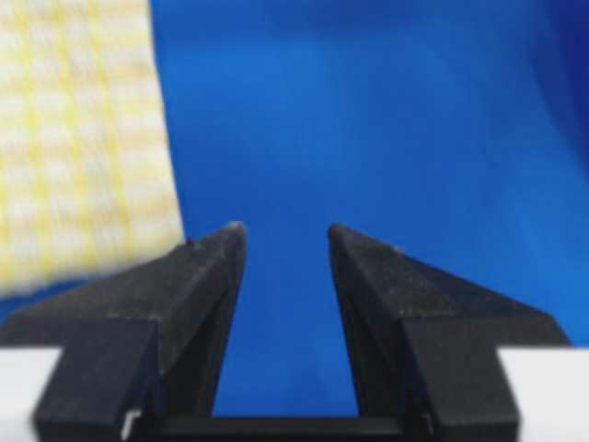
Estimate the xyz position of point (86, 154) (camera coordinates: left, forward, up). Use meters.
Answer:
(0.071, 0.210, 0.023)

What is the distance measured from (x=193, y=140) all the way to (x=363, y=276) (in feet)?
0.40

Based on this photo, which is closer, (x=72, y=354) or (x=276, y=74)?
(x=72, y=354)

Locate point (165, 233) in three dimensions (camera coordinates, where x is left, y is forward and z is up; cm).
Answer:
(4.2, 21.0, -0.6)

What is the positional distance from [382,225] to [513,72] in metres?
0.09

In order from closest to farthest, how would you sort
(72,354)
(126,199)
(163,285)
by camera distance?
1. (72,354)
2. (163,285)
3. (126,199)

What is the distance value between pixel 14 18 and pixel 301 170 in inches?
4.78

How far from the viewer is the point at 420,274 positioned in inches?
4.45

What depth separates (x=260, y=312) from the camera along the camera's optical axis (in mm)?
213

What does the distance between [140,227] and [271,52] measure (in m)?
0.09

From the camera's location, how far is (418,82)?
238 mm

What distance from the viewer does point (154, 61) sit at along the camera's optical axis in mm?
222

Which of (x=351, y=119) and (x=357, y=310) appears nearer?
(x=357, y=310)

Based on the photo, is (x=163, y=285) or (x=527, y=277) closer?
(x=163, y=285)

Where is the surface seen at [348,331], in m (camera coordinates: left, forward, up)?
(-0.016, 0.141, -0.027)

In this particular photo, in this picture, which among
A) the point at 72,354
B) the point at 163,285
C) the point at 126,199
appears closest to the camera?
the point at 72,354

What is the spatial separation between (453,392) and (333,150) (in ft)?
0.53

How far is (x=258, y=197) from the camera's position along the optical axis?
220mm

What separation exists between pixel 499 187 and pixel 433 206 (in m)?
0.03

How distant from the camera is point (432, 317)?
0.09m

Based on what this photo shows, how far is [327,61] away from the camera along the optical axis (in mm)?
234

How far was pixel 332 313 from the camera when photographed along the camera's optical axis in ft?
0.71

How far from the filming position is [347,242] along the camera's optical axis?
140 mm
